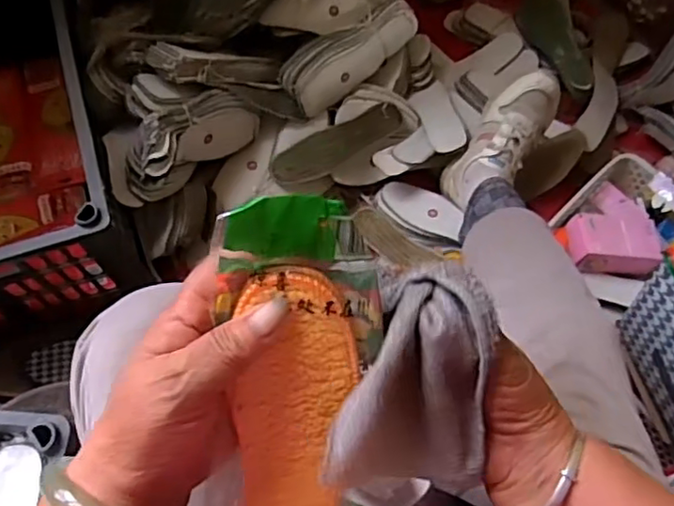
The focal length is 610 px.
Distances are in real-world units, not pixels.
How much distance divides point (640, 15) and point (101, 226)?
105.6 centimetres

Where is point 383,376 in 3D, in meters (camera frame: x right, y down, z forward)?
(0.021, 0.058, 0.283)

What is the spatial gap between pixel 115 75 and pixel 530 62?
0.683 metres

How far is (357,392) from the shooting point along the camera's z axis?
0.284 metres

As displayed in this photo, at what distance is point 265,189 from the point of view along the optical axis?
91.7cm

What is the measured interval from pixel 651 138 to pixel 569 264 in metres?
0.518

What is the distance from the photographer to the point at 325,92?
0.952 m

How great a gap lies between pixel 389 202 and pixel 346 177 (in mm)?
81

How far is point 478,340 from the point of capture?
29.4 centimetres

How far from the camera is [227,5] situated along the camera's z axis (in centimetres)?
101.8

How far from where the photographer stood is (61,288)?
2.580ft

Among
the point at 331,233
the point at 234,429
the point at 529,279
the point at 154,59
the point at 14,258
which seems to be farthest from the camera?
the point at 154,59

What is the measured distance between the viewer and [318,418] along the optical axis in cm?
30.1

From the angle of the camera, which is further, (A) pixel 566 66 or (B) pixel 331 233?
(A) pixel 566 66

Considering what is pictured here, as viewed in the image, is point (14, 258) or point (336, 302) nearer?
point (336, 302)

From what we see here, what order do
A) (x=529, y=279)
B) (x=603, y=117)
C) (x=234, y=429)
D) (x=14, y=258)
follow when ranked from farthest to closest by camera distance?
1. (x=603, y=117)
2. (x=14, y=258)
3. (x=529, y=279)
4. (x=234, y=429)

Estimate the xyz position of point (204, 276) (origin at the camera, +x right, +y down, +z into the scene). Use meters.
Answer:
(-0.060, 0.010, 0.277)

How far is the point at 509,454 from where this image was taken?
0.327 m

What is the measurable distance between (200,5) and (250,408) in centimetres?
87.6

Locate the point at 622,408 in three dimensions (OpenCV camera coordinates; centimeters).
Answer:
(23.8, 13.0, 50.4)

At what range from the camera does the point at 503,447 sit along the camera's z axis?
0.328 metres

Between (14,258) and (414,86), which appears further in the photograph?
(414,86)

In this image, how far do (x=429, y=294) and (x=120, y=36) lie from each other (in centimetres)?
73.8
